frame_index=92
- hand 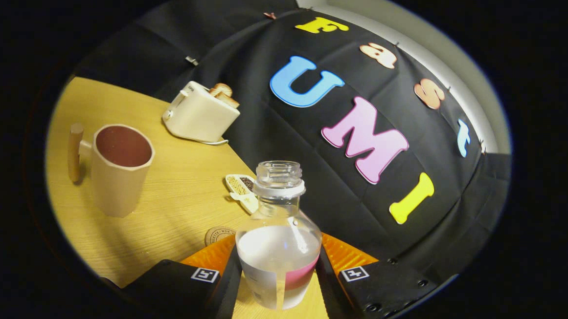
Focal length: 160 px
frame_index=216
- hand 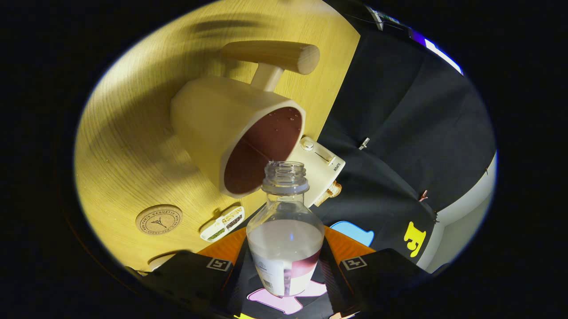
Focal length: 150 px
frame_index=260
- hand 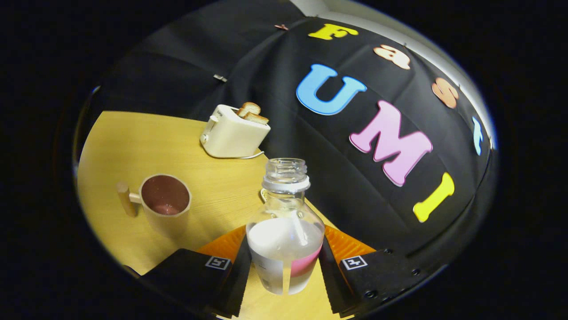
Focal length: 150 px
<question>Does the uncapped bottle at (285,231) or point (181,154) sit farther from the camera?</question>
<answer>point (181,154)</answer>
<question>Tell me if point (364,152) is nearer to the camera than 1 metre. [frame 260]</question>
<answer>Yes.</answer>
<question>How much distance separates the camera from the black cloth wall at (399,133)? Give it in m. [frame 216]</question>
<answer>Somewhere near 0.769 metres.</answer>
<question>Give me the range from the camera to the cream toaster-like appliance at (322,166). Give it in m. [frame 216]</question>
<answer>That's 0.366 metres.</answer>
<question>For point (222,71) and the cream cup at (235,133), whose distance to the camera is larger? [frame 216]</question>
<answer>Point (222,71) is further away.</answer>
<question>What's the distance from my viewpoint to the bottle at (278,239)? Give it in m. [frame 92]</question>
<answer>The camera is 0.083 metres from the bottle at (278,239).</answer>
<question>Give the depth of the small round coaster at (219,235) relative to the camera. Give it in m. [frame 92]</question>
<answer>It's 0.215 metres away.</answer>
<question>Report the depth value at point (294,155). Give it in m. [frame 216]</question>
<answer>Roughly 0.383 metres.</answer>
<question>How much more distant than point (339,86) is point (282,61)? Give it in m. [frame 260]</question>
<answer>By about 0.099 metres.</answer>
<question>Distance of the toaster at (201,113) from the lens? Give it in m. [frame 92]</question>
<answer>I'd estimate 0.366 metres.</answer>
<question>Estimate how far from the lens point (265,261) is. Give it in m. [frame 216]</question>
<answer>Close to 0.083 metres.</answer>
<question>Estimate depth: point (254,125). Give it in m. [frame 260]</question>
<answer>I'd say 0.436 metres.</answer>
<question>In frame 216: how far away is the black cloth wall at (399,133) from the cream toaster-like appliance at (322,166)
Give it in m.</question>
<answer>I'd say 0.840 metres.</answer>
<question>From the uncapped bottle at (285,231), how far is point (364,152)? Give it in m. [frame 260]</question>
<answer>Around 0.611 metres, point to point.</answer>
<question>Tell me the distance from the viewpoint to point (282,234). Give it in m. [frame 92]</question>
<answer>Its depth is about 0.085 metres.</answer>
